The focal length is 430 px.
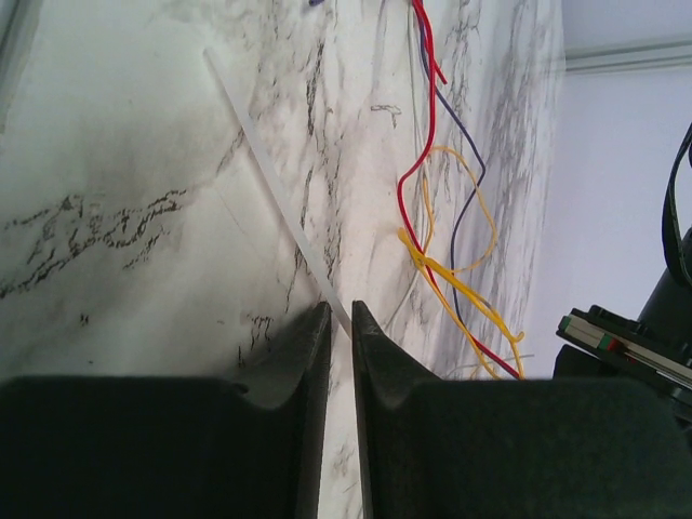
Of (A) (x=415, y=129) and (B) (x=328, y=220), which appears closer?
(B) (x=328, y=220)

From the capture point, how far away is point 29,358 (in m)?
0.07

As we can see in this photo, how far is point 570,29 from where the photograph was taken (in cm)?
68.0

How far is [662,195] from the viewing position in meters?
0.66

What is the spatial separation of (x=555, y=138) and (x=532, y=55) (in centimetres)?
28.5

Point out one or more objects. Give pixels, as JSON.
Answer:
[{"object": "tie", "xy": [270, 178]}]

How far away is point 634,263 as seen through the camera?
65.7 cm

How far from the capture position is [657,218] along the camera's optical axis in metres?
0.66

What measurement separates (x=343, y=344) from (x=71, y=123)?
12.0 cm

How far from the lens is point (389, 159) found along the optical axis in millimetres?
186

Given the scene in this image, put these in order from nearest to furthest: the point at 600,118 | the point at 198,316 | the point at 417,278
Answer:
1. the point at 198,316
2. the point at 417,278
3. the point at 600,118

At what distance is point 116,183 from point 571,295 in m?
0.73

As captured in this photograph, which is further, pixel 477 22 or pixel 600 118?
pixel 600 118

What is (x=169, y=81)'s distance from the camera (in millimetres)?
92

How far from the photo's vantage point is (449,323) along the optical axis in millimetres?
293

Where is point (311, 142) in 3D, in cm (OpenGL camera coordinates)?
(-1.2, 3.9, -13.8)

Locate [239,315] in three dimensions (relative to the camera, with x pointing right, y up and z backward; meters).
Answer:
(-0.030, -0.015, -0.118)

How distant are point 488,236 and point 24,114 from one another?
0.34 meters
